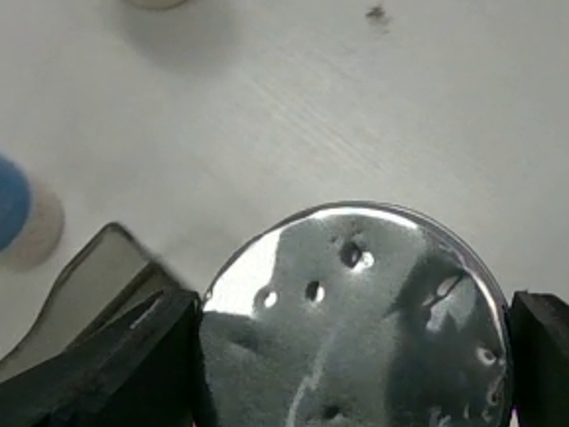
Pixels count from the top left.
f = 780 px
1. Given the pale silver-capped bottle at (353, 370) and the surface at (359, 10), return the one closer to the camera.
The pale silver-capped bottle at (353, 370) is closest.
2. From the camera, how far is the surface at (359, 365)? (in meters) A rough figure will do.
Looks like 0.13 m.
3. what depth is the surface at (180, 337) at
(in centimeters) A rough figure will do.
The surface at (180, 337) sits about 13 cm away.
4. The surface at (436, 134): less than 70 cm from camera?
Yes
